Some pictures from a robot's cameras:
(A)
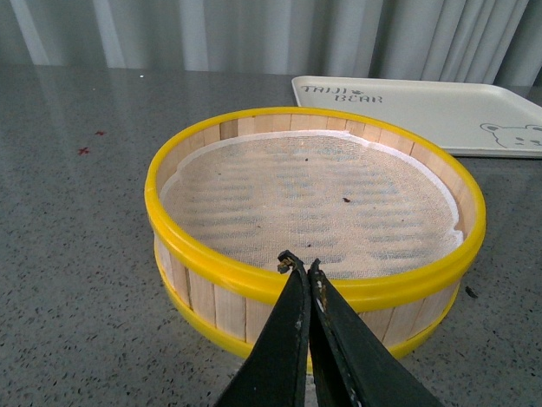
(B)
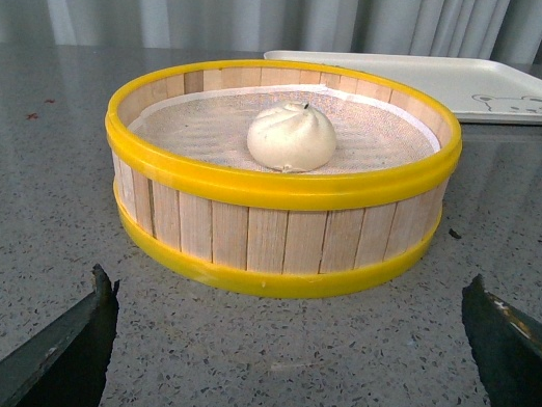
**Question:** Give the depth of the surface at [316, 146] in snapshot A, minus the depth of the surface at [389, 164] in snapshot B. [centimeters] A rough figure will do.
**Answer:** 5

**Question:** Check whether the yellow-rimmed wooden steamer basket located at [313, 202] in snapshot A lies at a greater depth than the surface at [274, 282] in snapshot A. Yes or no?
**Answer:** Yes.

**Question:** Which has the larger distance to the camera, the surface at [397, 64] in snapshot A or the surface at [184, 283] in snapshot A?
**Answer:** surface at [397, 64] in snapshot A

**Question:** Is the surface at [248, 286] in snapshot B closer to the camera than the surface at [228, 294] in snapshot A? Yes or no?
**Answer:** No.

